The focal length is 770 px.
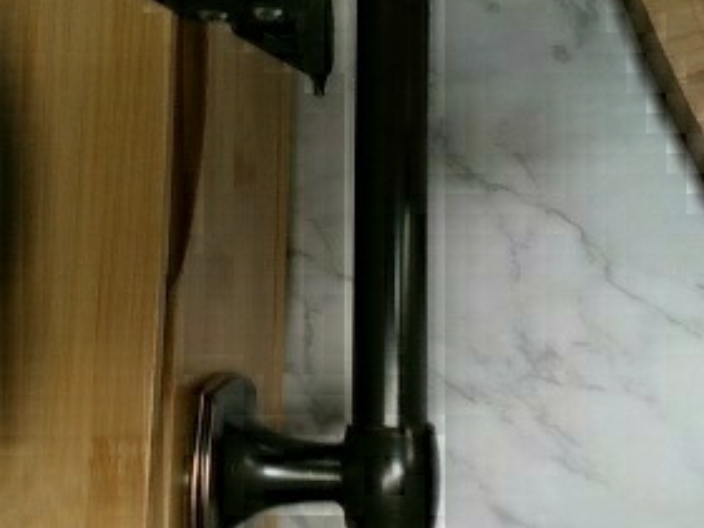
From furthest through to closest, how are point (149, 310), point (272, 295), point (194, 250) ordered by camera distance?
point (272, 295)
point (194, 250)
point (149, 310)

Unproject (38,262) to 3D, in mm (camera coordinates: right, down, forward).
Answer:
(-74, 0, 187)

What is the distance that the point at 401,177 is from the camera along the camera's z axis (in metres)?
0.218

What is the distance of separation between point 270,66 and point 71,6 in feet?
0.322

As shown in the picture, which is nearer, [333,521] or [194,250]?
[194,250]

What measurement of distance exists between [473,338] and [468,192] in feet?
0.188

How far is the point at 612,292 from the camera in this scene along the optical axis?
11.55 inches

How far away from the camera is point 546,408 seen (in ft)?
0.965

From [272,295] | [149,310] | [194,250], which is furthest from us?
[272,295]

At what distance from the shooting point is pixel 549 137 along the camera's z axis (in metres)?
0.301

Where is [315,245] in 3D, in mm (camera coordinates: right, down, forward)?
(-15, -8, 313)

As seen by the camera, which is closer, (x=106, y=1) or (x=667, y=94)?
(x=106, y=1)

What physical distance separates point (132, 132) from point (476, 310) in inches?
6.35

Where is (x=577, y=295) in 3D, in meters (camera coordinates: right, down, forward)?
(0.086, 0.012, 0.295)

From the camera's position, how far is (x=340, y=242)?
0.312m

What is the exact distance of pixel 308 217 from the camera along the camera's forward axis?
315 mm

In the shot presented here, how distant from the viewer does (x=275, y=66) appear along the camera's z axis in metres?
0.288

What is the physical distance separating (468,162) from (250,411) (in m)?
0.137

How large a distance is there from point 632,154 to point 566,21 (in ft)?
0.193

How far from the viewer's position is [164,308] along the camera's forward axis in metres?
0.186

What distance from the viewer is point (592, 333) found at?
29.3 cm

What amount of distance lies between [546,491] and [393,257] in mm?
131

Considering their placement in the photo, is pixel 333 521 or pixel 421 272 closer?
pixel 421 272
